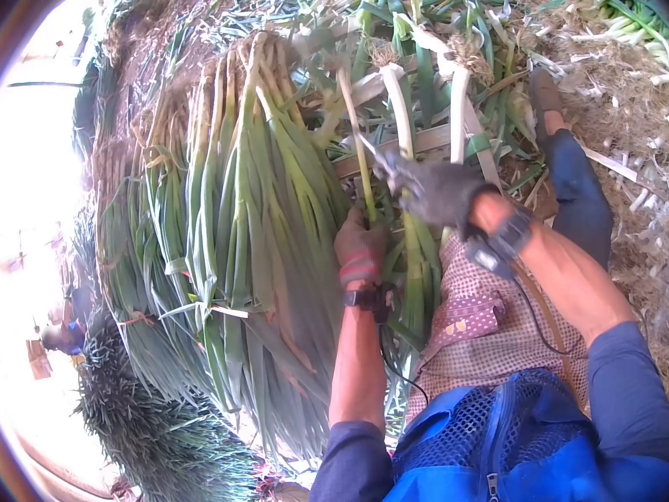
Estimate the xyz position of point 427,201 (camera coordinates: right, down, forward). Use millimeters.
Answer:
(110, -60, 288)

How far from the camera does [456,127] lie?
0.31 meters

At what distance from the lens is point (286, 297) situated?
1.416 feet

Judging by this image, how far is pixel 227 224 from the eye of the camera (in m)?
0.38

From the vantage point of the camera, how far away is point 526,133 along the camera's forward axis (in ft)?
1.64

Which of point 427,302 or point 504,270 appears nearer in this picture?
point 504,270

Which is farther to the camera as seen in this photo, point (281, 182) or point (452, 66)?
point (281, 182)

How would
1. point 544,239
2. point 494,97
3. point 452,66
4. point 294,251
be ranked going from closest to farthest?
point 544,239, point 452,66, point 294,251, point 494,97

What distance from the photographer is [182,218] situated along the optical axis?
0.49 metres

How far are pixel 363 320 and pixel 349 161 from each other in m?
0.30

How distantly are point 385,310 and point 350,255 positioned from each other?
0.358 ft

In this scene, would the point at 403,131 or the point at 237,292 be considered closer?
the point at 237,292

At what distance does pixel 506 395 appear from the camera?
0.20m

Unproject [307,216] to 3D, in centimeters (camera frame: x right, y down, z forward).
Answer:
(-4.5, -5.6, 42.2)

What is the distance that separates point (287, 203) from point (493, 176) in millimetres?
373

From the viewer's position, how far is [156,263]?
1.778 feet

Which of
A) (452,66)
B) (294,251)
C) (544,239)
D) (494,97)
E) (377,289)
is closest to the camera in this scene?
(544,239)

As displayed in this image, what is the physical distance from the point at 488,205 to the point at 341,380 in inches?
11.29

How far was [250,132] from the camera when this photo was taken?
0.39 metres

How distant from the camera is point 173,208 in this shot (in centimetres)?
48.3

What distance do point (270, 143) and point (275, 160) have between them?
38 millimetres

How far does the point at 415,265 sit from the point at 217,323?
35.9cm

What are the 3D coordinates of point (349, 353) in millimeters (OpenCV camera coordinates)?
(19, 143, 336)
